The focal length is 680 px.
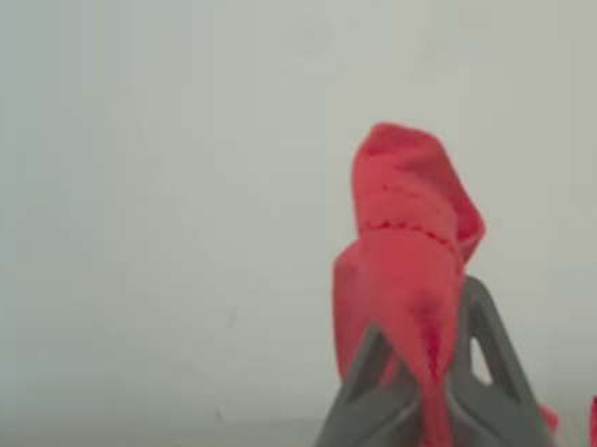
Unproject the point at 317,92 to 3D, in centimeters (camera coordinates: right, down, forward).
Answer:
(1.5, -9.3, 49.1)

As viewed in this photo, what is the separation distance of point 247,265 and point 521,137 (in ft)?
0.757

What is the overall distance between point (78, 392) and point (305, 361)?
19.5cm

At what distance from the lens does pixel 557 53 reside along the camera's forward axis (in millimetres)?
449

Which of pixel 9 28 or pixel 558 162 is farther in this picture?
pixel 9 28

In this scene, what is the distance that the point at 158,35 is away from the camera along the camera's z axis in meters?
0.501

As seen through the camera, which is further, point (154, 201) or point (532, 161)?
point (154, 201)

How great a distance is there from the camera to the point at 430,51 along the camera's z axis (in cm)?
46.7

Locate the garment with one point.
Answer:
(402, 216)

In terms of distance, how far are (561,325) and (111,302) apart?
359 mm

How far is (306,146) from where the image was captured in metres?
0.504

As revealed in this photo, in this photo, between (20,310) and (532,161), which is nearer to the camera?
(532,161)

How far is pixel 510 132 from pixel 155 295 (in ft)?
0.997

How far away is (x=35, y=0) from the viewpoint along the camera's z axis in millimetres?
511

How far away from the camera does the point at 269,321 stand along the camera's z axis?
0.557 metres

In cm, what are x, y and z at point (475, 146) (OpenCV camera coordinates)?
(12.7, -5.8, 47.9)

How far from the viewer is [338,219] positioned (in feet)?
1.690

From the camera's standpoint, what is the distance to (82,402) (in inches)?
24.14
